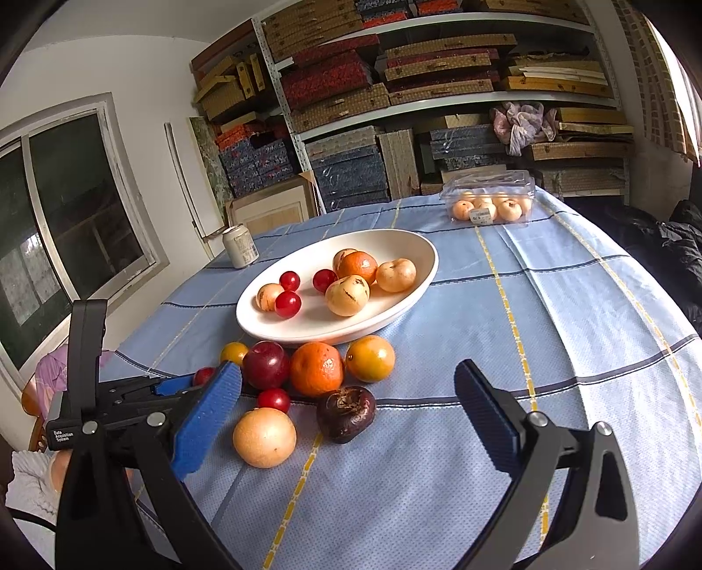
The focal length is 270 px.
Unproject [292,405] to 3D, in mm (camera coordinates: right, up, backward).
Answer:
(-47, -101, -214)

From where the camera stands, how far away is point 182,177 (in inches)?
52.27

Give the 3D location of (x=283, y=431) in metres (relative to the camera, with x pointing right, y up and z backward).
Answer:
(-0.043, -0.097, -0.161)

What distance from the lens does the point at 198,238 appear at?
4.823ft

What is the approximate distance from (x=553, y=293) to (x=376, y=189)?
4.237 ft

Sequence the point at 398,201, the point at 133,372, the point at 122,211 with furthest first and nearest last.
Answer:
the point at 122,211 → the point at 398,201 → the point at 133,372

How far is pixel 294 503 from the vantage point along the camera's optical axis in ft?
0.442

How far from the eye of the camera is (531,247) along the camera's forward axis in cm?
30.7

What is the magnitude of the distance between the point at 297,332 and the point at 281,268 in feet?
0.513

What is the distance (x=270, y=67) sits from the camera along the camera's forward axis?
1.092 metres

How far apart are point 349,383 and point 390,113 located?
1.320 m

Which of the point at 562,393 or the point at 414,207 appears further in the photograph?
the point at 414,207

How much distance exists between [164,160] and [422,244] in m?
1.633

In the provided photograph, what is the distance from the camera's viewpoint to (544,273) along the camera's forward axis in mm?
254

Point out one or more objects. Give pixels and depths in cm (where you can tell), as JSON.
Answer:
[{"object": "shelves", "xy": [439, 101], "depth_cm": 101.5}, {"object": "plate", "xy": [384, 305]}]

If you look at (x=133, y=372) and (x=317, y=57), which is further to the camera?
(x=317, y=57)

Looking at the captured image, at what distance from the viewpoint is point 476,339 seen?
21.7 cm

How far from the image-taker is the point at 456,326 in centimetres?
23.9
